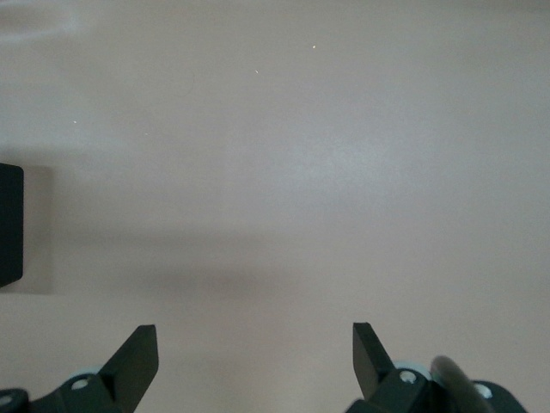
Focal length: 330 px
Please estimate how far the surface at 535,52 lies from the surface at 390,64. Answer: 26.2 centimeters.
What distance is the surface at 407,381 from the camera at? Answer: 10.1 centimeters.
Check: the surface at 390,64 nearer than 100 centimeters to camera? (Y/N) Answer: Y.
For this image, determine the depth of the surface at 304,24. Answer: 61.3 centimeters.
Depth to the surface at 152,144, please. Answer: 63.4 centimeters.
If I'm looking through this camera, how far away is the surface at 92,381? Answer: 10.7 centimeters.
